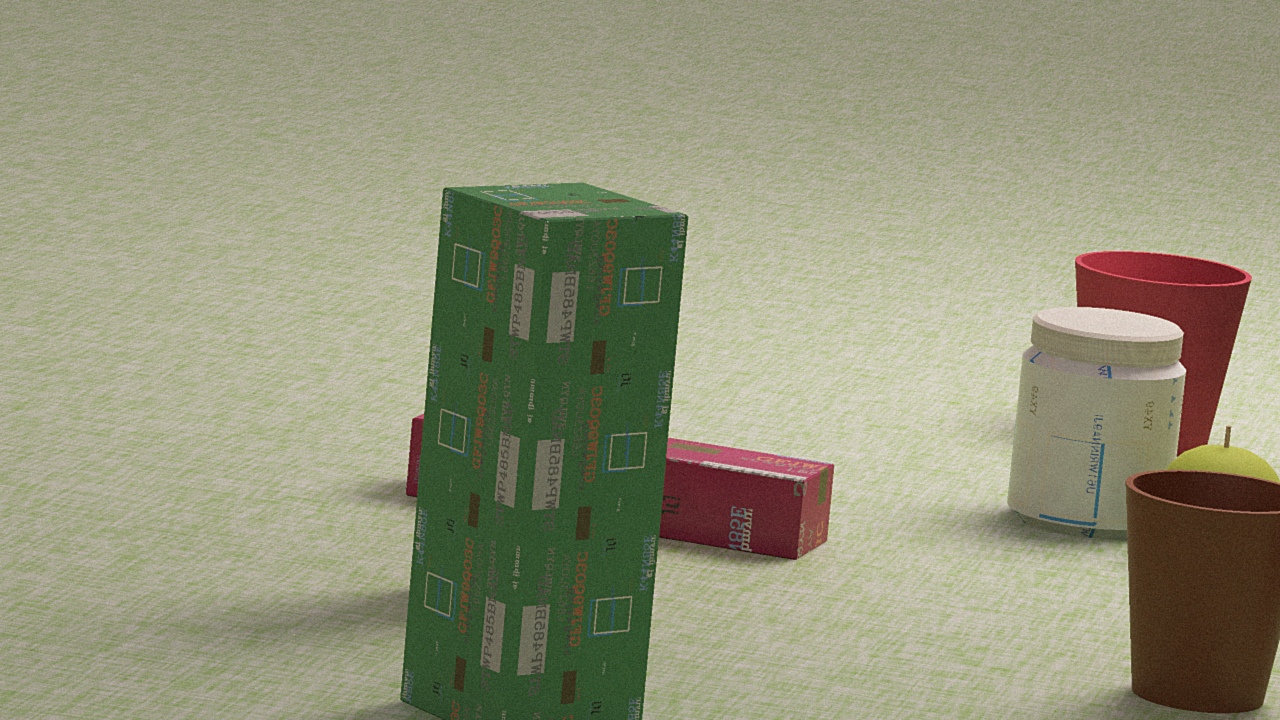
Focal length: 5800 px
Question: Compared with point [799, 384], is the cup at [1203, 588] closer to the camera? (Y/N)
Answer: Y

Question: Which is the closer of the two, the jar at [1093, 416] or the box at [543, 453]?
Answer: the box

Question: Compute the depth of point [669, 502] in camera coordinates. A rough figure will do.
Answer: around 9 feet

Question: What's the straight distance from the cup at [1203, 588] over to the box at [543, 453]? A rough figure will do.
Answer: around 1 foot

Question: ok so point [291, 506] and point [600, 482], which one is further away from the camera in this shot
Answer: point [291, 506]

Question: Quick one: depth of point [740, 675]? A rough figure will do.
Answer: around 8 feet

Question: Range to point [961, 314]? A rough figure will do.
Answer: around 11 feet

